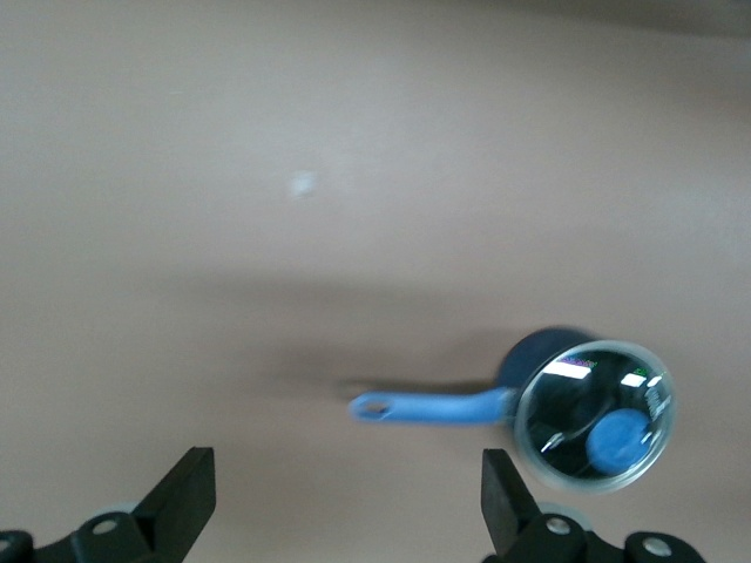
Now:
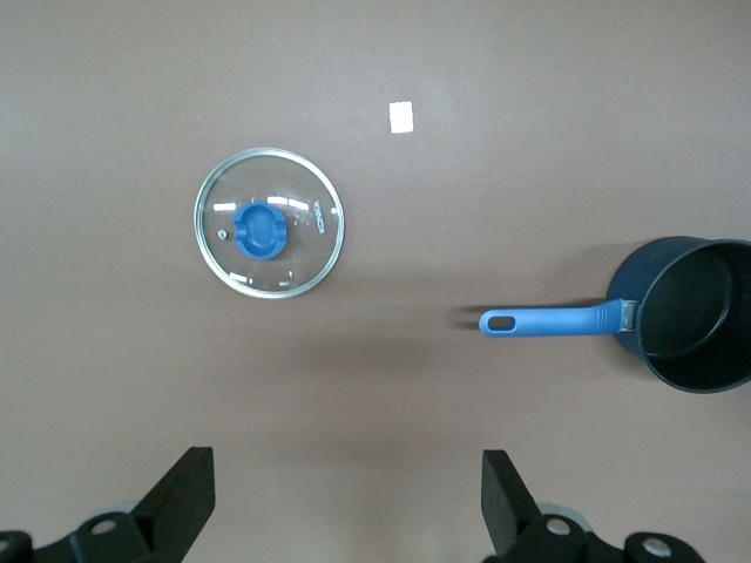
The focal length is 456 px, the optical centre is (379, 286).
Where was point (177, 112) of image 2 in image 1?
[71, 152]
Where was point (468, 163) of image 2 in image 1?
[368, 237]
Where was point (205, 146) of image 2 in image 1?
[98, 190]
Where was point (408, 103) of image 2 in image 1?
[312, 172]
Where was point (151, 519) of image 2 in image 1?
on the gripper
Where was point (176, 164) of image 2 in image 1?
[64, 205]
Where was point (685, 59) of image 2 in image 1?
[580, 163]
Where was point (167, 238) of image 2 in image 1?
[46, 279]
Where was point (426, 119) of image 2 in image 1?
[328, 189]
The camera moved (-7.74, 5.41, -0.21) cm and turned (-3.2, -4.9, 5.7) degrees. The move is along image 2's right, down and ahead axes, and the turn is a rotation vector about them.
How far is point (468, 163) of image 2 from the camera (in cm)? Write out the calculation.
Same point in image 1: (368, 237)
Lens distortion: small
Corrected for the turn = (368, 237) rotated by (3.2, 4.9, -5.7) degrees = (401, 210)
Shift in x = 401 − 468 = -67 px
Pixels from centre = 401 − 379 = 22 px
Depth = (focal length × move right − pixels from centre × move ahead) ÷ shift = (456 × (-7.74) − 22 × (-0.21)) ÷ (-67) = (-3529.44 − (-4.62)) ÷ (-67) = -3524.82 ÷ (-67) = 52.6 cm
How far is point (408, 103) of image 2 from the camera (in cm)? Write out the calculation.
Same point in image 1: (312, 172)
Lens distortion: small
Corrected for the turn = (312, 172) rotated by (3.2, 4.9, -5.7) degrees = (338, 151)
Shift in x = 338 − 408 = -70 px
Pixels from centre = 338 − 379 = -41 px
Depth = (focal length × move right − pixels from centre × move ahead) ÷ shift = (456 × (-7.74) − (-41) × (-0.21)) ÷ (-70) = (-3529.44 − 8.61) ÷ (-70) = -3538.05 ÷ (-70) = 50.5 cm
